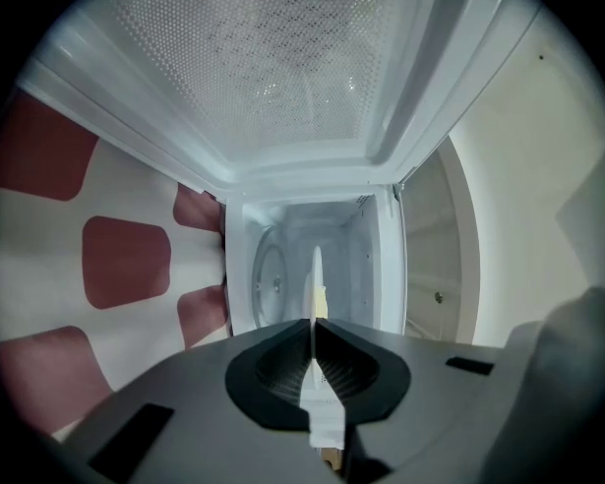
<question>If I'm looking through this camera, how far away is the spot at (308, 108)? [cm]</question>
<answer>Estimated at 8.1 centimetres.</answer>
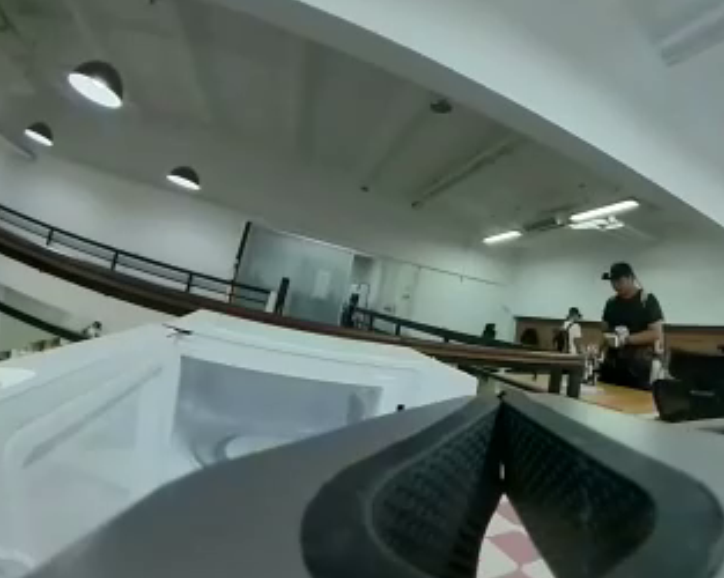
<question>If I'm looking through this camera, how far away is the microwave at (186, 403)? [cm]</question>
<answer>Estimated at 64.5 centimetres.</answer>
